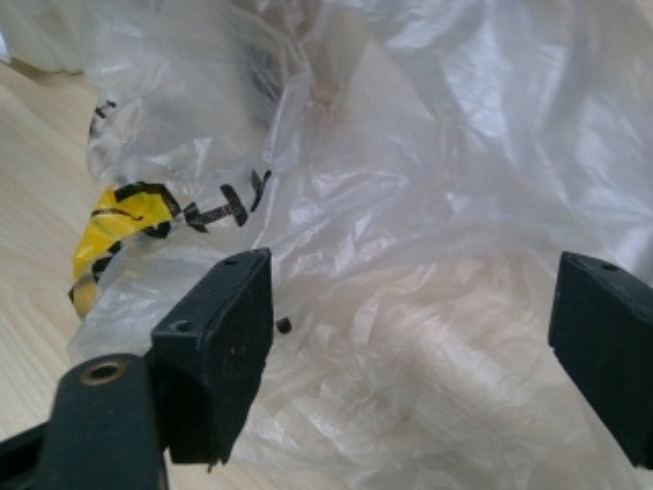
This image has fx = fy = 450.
Query: Find any bag and give the pixel.
Result: (445,205)
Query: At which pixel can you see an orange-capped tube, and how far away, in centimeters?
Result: not in this picture
